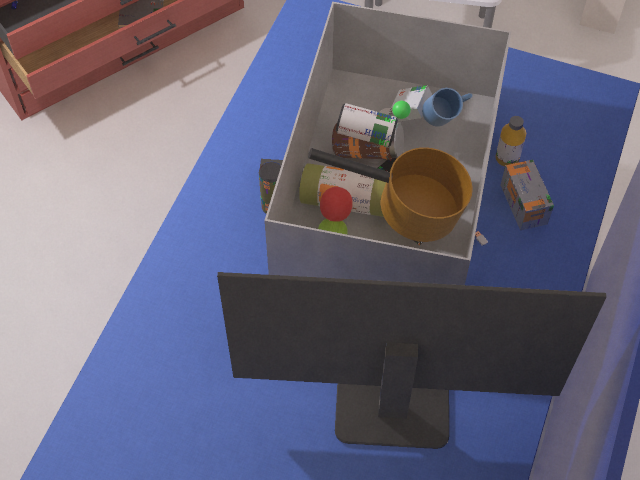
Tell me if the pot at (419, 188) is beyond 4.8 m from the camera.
no
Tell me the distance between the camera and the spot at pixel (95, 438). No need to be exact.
2.0 m
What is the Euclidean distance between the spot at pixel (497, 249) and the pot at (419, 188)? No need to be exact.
0.2 m
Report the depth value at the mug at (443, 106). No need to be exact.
2.3 m
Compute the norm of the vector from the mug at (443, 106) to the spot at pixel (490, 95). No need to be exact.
0.2 m
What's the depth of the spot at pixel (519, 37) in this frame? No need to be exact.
3.7 m
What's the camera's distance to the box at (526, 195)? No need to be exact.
2.2 m
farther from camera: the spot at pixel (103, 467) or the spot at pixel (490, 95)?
the spot at pixel (490, 95)
